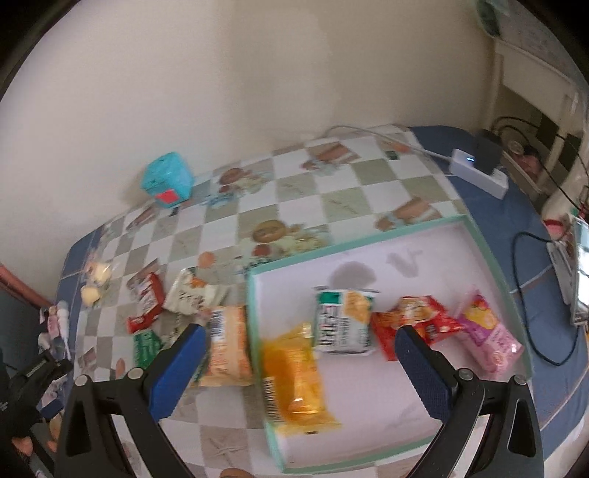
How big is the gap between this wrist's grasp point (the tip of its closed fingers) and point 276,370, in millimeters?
88

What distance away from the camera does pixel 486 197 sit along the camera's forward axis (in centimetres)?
27.4

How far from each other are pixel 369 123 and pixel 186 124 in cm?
36.5

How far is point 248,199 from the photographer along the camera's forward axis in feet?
1.20

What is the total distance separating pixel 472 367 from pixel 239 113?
1.706ft

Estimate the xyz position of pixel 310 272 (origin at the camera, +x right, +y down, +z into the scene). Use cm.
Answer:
(1.4, 1.6, 27.2)

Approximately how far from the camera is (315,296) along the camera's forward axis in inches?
10.10

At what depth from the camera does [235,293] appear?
0.929ft

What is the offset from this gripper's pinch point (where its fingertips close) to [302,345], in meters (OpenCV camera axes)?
(0.002, 0.041, 0.065)

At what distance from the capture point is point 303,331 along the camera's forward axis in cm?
20.2

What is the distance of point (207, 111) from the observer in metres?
0.33

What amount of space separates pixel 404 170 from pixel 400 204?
8.1cm

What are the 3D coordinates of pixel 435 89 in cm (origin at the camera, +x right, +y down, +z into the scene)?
(29.0, -36.1, 31.2)

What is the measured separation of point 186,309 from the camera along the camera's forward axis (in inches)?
10.46

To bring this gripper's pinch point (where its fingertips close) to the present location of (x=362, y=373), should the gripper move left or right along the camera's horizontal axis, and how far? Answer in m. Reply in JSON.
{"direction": "right", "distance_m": 0.064}

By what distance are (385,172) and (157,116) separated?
17.08 inches

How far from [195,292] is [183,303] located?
0.081 ft

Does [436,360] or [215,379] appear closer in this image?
[436,360]

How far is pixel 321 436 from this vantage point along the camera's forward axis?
0.18m

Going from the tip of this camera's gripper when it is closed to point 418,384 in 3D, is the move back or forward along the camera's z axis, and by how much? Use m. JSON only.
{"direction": "back", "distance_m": 0.056}

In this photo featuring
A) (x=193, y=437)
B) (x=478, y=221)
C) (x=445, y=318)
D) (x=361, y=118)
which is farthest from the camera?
(x=361, y=118)

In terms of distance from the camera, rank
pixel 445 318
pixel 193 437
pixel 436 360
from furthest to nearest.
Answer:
pixel 193 437 > pixel 445 318 > pixel 436 360

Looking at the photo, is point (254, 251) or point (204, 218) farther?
point (204, 218)

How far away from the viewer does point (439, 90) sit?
312 mm

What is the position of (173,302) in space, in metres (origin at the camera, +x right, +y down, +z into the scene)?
(-0.174, 0.059, 0.279)

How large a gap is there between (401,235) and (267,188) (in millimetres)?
231
